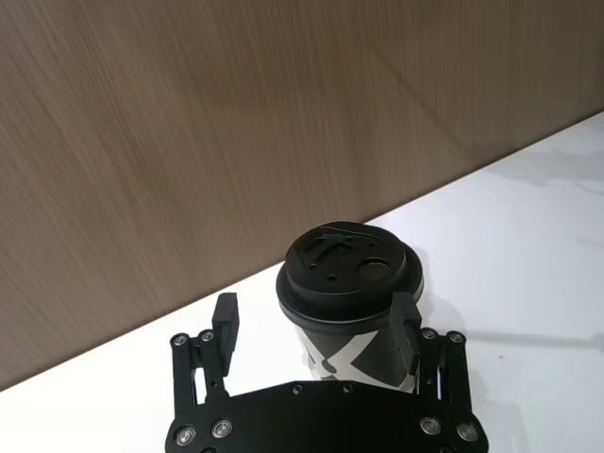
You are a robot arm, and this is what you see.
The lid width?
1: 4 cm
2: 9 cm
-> 2
